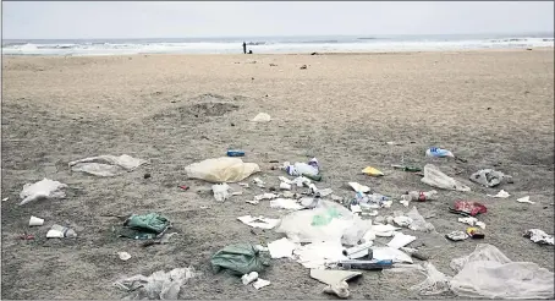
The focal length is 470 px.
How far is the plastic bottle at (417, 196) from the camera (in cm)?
491.0
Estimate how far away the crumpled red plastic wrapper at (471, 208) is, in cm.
462.5
